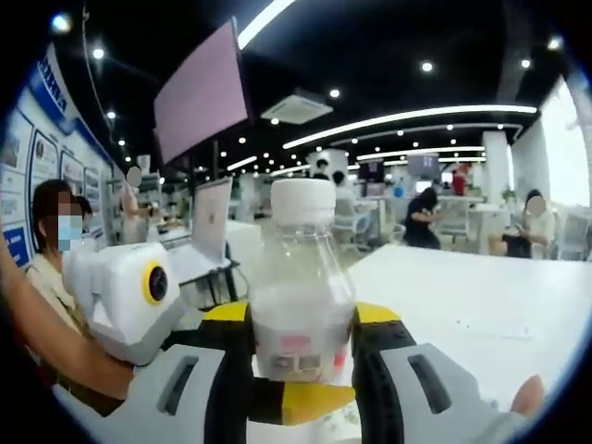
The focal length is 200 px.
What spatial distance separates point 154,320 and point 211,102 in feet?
1.813

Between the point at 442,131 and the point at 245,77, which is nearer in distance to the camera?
the point at 245,77

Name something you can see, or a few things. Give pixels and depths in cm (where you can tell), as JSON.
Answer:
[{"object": "masked person", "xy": [55, 240]}, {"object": "white table", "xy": [481, 296]}, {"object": "bottle", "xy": [302, 296], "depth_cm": 8.4}]

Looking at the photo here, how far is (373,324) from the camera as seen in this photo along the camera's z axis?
78mm

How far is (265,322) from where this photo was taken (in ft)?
0.278

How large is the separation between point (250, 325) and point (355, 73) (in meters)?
3.390

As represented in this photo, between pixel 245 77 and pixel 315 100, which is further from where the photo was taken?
pixel 315 100

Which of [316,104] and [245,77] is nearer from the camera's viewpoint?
[245,77]

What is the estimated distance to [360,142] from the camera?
523.3 centimetres

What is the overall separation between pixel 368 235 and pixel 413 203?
123.5cm

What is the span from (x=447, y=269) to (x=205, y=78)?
1.087m

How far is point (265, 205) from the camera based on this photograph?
5140mm

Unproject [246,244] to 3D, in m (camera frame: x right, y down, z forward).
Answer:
(-0.530, 0.261, 1.880)

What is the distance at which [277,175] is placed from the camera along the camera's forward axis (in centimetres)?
518.3

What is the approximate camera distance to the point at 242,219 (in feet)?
15.957

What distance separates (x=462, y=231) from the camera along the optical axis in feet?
7.111

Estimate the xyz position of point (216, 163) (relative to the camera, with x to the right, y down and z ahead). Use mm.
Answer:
(-308, -204, 663)

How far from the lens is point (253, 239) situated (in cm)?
193.2
